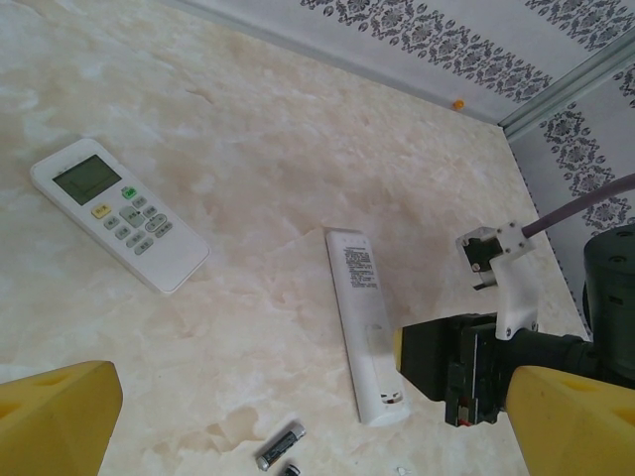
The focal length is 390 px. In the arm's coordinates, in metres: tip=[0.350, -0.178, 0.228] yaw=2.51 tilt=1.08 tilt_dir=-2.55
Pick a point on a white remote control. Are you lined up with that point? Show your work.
White remote control: pixel (82, 178)
Where the gripper would land if lowered straight down: (134, 432)
Offset right in the picture ≈ -0.076 m
Offset up in the picture ≈ 0.162 m
Picture right, in the arm's axes = (cos(yaw), sin(yaw)) = (cos(2.51), sin(2.51)) = (-0.807, 0.590)
Picture up, in the arm's axes = (-sin(yaw), cos(yaw)) = (-0.590, -0.807)
Move = offset right * picture right + offset up * picture up = -0.076 * (-0.807, 0.590) + 0.162 * (-0.590, -0.807) = (-0.034, -0.176) m
New position = tip + move = (0.350, -0.178) + (-0.034, -0.176) = (0.316, -0.354) m
Distance to move = sqrt((-0.034)^2 + (-0.176)^2) = 0.179 m
Lined up (within 0.02 m)? 0.179 >= 0.02, so no
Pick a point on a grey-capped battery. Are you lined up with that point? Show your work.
Grey-capped battery: pixel (290, 438)
Where the gripper would land if lowered straight down: (134, 432)
Offset right in the picture ≈ 0.109 m
Offset up in the picture ≈ 0.000 m
Picture right, in the arm's axes = (cos(yaw), sin(yaw)) = (cos(2.51), sin(2.51)) = (-0.807, 0.590)
Picture up, in the arm's axes = (-sin(yaw), cos(yaw)) = (-0.590, -0.807)
Move = offset right * picture right + offset up * picture up = 0.109 * (-0.807, 0.590) + 0.000 * (-0.590, -0.807) = (-0.088, 0.064) m
New position = tip + move = (0.350, -0.178) + (-0.088, 0.064) = (0.262, -0.114) m
Distance to move = sqrt((-0.088)^2 + 0.064^2) = 0.109 m
Lined up (within 0.02 m)? 0.109 >= 0.02, so no
